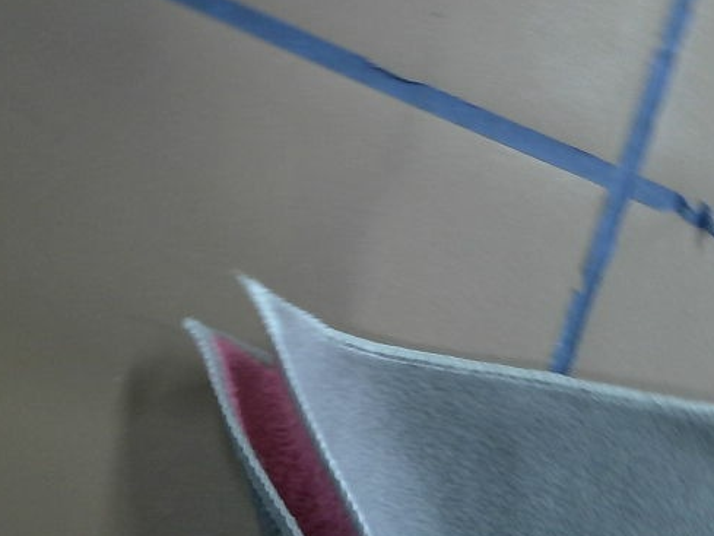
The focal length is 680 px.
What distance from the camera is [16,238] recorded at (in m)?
0.228

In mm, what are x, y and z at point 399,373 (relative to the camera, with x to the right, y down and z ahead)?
(15, 37, 240)

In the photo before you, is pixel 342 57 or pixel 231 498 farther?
pixel 342 57

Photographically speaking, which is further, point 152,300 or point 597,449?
point 597,449

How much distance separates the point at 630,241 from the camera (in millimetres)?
263

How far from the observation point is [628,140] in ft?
0.877

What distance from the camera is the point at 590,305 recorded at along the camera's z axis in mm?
258

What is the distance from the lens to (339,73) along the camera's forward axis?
0.252 m

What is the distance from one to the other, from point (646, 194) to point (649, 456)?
0.326ft

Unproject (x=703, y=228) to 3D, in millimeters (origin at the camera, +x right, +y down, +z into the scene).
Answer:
(135, -15, 269)

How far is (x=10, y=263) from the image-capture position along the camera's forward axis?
22.7 cm

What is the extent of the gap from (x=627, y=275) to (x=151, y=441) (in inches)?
7.26

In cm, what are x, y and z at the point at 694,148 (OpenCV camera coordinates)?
(13.2, -4.7, 27.2)

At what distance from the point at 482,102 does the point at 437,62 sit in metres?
0.023

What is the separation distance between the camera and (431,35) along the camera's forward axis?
10.21 inches

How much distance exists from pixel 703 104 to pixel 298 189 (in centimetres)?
16.5

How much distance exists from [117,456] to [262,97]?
0.444 feet

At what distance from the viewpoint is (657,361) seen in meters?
0.260

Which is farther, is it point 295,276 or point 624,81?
point 624,81

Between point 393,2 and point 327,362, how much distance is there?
0.137 m

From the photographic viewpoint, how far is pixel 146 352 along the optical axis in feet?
0.755
